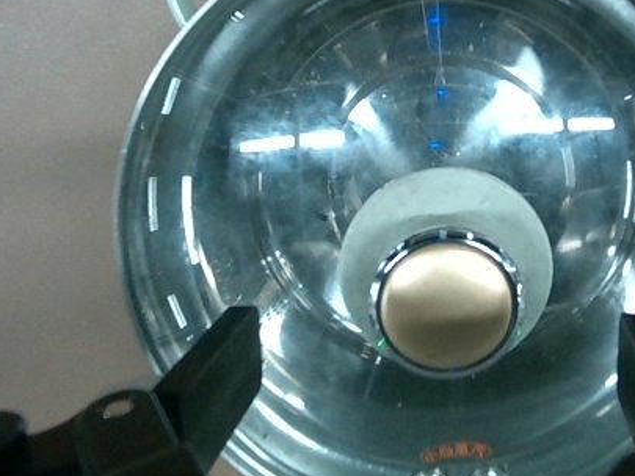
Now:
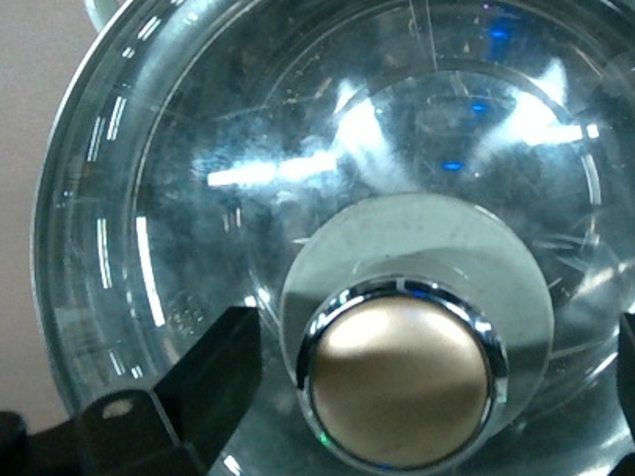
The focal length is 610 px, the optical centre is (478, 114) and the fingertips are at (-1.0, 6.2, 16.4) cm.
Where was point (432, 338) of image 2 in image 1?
[473, 274]
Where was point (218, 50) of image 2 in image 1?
[264, 44]
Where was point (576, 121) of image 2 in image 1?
[557, 114]
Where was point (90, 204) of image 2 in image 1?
[157, 165]
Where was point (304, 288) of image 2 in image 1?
[365, 236]
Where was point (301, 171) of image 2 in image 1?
[318, 142]
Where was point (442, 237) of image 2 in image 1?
[474, 202]
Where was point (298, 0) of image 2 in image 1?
[330, 3]
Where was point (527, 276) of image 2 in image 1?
[536, 235]
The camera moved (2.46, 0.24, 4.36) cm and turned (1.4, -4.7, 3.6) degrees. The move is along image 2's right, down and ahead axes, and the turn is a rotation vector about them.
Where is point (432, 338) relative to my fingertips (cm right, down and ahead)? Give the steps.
Match in image 1: (473, 274)
Lens distortion: small
Without the rotation = (473, 274) rotated by (-1.4, 4.7, -3.6) degrees = (534, 289)
Parallax in x = 534 - 432 = 102 px
Pixels from centre = 534 - 478 = 56 px
Depth = (focal length · move right - pixels from centre · move ahead) / parallax = (610 · 2.46 - 56 · 4.36) / 102 = (1500.6 - 244.16) / 102 = 1256.44 / 102 = 12.3 cm
Right of the camera = (x - centre x) · depth / focal length = (432 - 478) · 12.3 / 610 = -0.9 cm
Down from the camera = (y - centre y) · depth / focal length = (338 - 114) · 12.3 / 610 = 4.5 cm
From the fingertips = (right, down, depth) - fingertips = (-0.9, 4.5, 12.3) - (-1.0, 6.2, 16.4) = (0.1, -1.7, -4.1) cm
Between the fingers? no
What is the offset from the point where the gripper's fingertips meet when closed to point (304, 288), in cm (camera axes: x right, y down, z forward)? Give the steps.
Match in image 1: (365, 236)
Lens distortion: small
Without the rotation = (365, 236) rotated by (-1.4, 4.7, -3.6) degrees = (424, 255)
Parallax in x = 424 - 304 = 120 px
Pixels from centre = 424 - 478 = -54 px
Depth = (focal length · move right - pixels from centre · move ahead) / parallax = (610 · 2.46 - (-54) · 4.36) / 120 = (1500.6 - (-235.44)) / 120 = 1736.04 / 120 = 14.5 cm
Right of the camera = (x - centre x) · depth / focal length = (304 - 478) · 14.5 / 610 = -4.1 cm
Down from the camera = (y - centre y) · depth / focal length = (288 - 114) · 14.5 / 610 = 4.1 cm
From the fingertips = (right, down, depth) - fingertips = (-4.1, 4.1, 14.5) - (-1.0, 6.2, 16.4) = (-3.1, -2.1, -1.9) cm
Between the fingers? no
